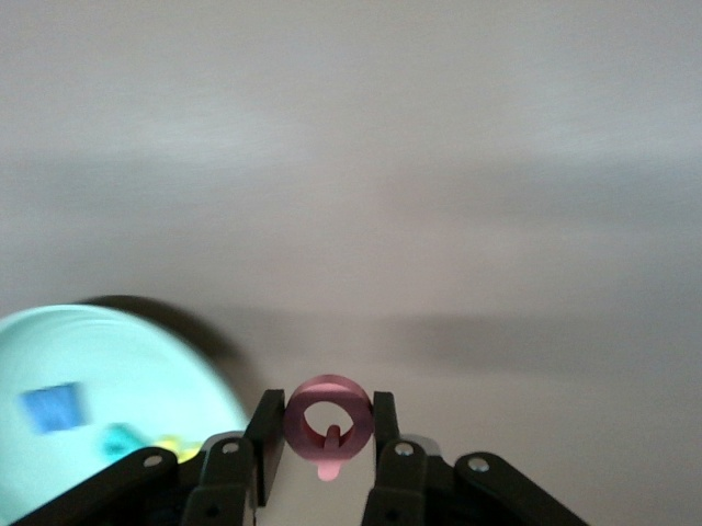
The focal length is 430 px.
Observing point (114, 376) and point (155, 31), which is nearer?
point (155, 31)

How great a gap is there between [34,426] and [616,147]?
400mm

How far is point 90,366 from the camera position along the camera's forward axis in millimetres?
273

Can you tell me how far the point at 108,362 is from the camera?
270mm

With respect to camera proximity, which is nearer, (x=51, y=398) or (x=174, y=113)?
(x=174, y=113)

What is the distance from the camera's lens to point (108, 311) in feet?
0.770

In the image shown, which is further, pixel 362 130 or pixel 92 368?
pixel 92 368

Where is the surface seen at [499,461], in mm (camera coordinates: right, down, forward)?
(38, 51, 110)

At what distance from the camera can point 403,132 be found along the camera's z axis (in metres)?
0.226

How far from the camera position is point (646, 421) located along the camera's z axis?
250 millimetres

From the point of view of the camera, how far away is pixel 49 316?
0.250m

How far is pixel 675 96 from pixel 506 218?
0.324 ft

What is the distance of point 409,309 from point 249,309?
0.096 metres

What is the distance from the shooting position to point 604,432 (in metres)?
0.254

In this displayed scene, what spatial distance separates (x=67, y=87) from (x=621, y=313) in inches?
13.27

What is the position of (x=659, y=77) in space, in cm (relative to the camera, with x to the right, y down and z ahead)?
(15.1, -9.4, 20.9)

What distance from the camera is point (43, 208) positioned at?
25.6cm

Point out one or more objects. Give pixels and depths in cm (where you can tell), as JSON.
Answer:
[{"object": "mint green plate", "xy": [100, 362], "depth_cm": 27.1}, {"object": "blue letter", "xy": [52, 408], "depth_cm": 27.7}, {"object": "pink-red ring-shaped letter", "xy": [328, 387]}]
